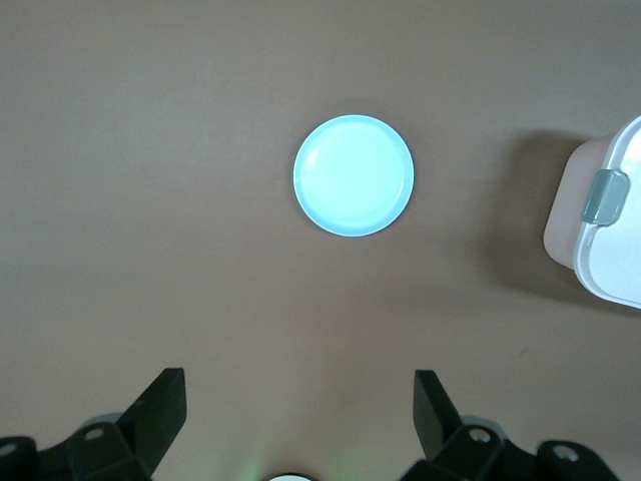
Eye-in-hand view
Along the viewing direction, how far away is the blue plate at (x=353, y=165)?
612 millimetres.
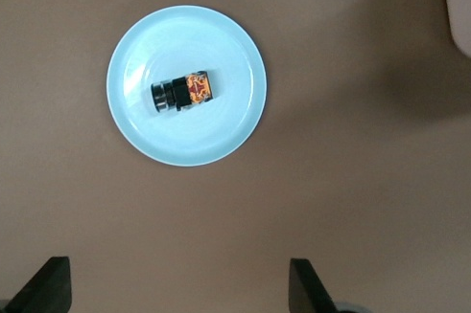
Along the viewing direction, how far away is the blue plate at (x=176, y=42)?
435 millimetres.
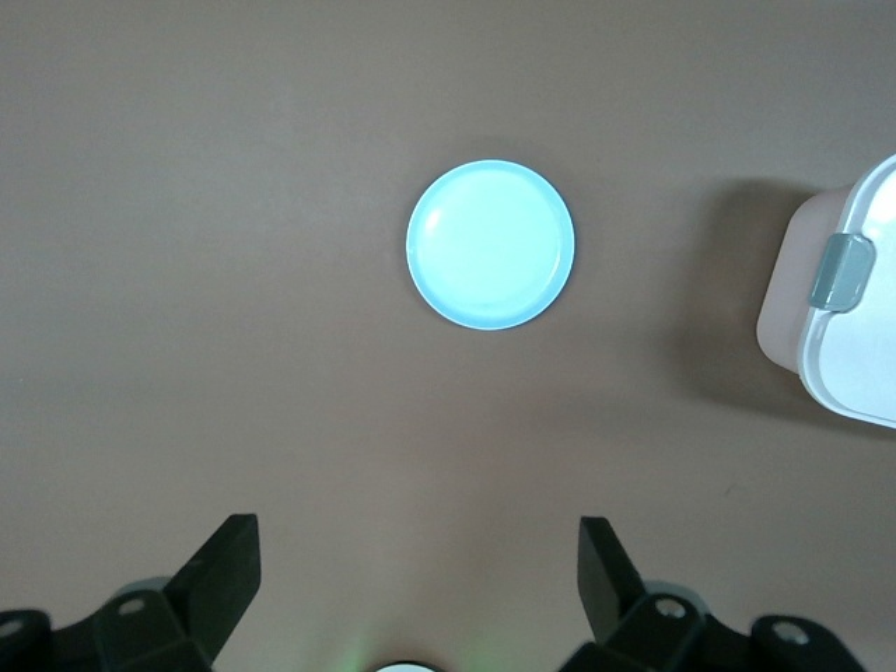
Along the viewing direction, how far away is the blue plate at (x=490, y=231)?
612 millimetres.
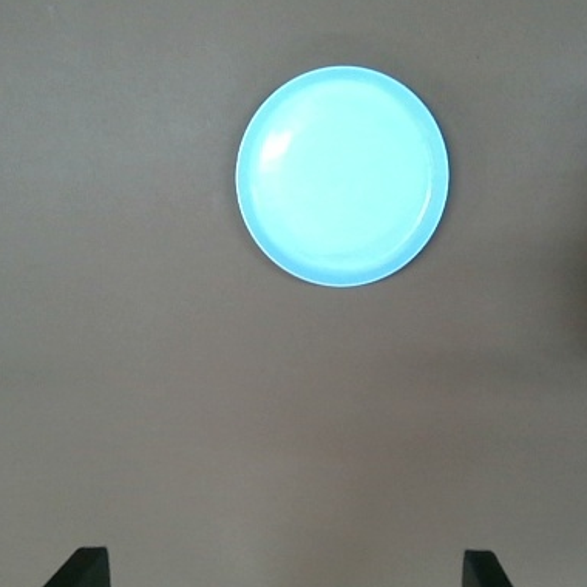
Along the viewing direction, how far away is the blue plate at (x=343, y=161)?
530 millimetres.
